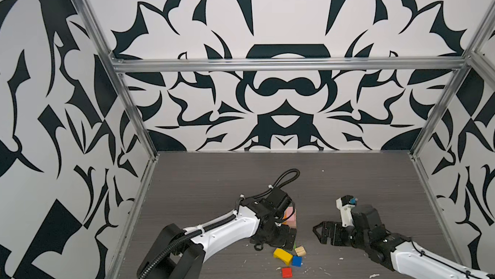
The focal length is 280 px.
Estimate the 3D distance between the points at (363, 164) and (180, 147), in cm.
83.1
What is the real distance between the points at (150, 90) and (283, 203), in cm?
69.7
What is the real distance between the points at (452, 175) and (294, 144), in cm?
62.7
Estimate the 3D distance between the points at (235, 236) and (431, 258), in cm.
40.0
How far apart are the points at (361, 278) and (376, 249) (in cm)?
27.6
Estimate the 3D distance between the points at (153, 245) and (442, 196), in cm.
106.9
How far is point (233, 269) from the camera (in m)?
0.907
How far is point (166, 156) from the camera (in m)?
1.257
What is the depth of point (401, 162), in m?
1.245
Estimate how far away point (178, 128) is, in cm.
118.2
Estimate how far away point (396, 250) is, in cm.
60.9
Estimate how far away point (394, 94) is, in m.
1.066
